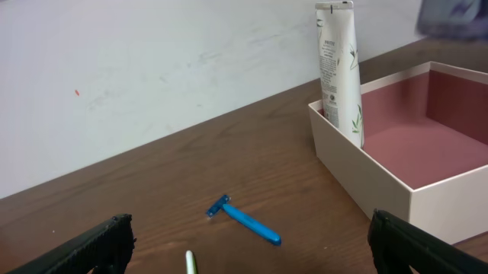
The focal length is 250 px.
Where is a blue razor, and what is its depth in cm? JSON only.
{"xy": [263, 231], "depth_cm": 28.4}
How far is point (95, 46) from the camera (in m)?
0.50
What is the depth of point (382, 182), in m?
0.22
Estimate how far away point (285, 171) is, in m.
0.38
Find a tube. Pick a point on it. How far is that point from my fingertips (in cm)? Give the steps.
Where the fingertips would meet: at (242, 224), depth ≈ 9.5 cm
Tube: at (338, 48), depth ≈ 27.7 cm
Forward = object depth - fingertip depth = 27.7 - 9.5 = 18.2 cm
Right of the fingertips ≈ 10.5 cm
Down from the fingertips ≈ -13.4 cm
Total distance = sqrt(forward^2 + right^2 + down^2) = sqrt(18.2^2 + 10.5^2 + (-13.4)^2) = 24.9 cm
